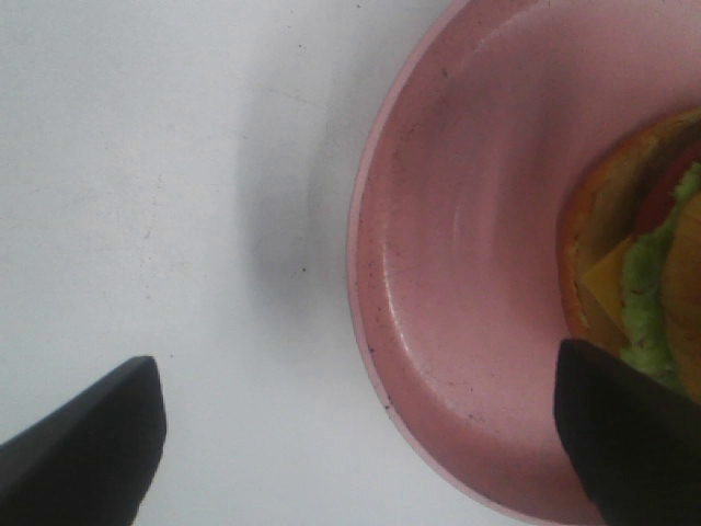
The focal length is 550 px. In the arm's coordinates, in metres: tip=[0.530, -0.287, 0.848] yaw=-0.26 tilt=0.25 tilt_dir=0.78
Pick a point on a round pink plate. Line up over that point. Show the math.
Round pink plate: pixel (517, 90)
Going straight down, the gripper lands at: (330, 320)
Gap right in the image ≈ 0.061 m
Gap up in the image ≈ 0.079 m
Image right, in the arm's axes = (cos(yaw), sin(yaw)) = (cos(-0.26), sin(-0.26)) = (0.966, -0.257)
Image up, in the arm's axes = (-sin(yaw), cos(yaw)) = (0.257, 0.966)
Move = gap right · image right + gap up · image up = 0.061 · (0.966, -0.257) + 0.079 · (0.257, 0.966) = (0.079, 0.061) m
Target = tip + move = (0.530, -0.287) + (0.079, 0.061) = (0.609, -0.226) m
Distance to move = √(0.079² + 0.061²) = 0.100 m
Already lined up (within 0.02 m)? 0.100 ≥ 0.02, so no
